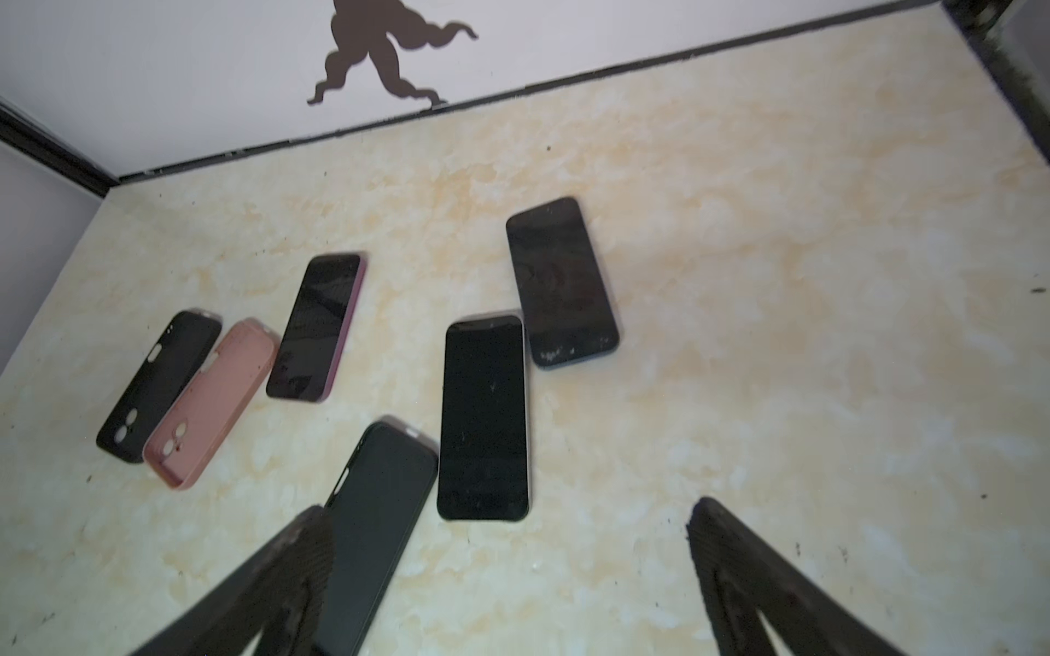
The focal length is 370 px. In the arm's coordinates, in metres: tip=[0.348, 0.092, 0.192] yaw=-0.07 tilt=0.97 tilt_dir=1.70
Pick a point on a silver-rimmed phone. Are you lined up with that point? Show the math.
Silver-rimmed phone: pixel (483, 417)
Where the gripper would land if lowered vertically: (578, 515)
Error right in the image ~ -0.067 m
Error up in the image ~ 0.064 m
Image right, in the arm's axes = (cos(yaw), sin(yaw)) = (cos(-0.07), sin(-0.07)) = (0.998, -0.070)
Image up, in the arm's axes = (-sin(yaw), cos(yaw)) = (0.070, 0.998)
Move = error right * image right + error up * image up = -0.067 * (0.998, -0.070) + 0.064 * (0.070, 0.998) = (-0.062, 0.069) m
New position = tip + move = (0.348, 0.092) + (-0.062, 0.069) = (0.286, 0.161) m
Distance to move = sqrt((-0.062)**2 + 0.069**2) = 0.093 m
Lined up (within 0.02 m)? 0.093 >= 0.02, so no
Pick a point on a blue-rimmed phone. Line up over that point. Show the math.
Blue-rimmed phone: pixel (559, 280)
Where the gripper would land if lowered vertically: (578, 515)
Error right in the image ~ 0.001 m
Error up in the image ~ 0.167 m
Image right, in the arm's axes = (cos(yaw), sin(yaw)) = (cos(-0.07), sin(-0.07)) = (0.998, -0.070)
Image up, in the arm's axes = (-sin(yaw), cos(yaw)) = (0.070, 0.998)
Move = error right * image right + error up * image up = 0.001 * (0.998, -0.070) + 0.167 * (0.070, 0.998) = (0.013, 0.167) m
New position = tip + move = (0.348, 0.092) + (0.013, 0.167) = (0.361, 0.259) m
Distance to move = sqrt(0.013**2 + 0.167**2) = 0.168 m
Already lined up (within 0.02 m)? 0.168 >= 0.02, so no
